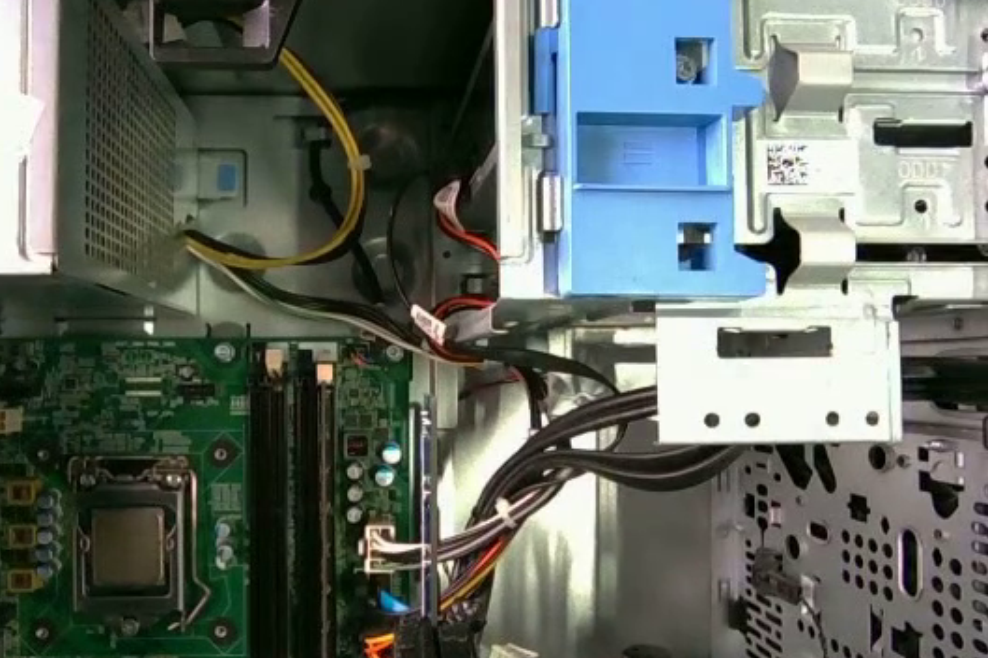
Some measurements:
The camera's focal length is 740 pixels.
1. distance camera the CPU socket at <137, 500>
308 millimetres
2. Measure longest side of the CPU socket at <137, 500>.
65 millimetres
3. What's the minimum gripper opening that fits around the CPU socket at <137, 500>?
46 millimetres
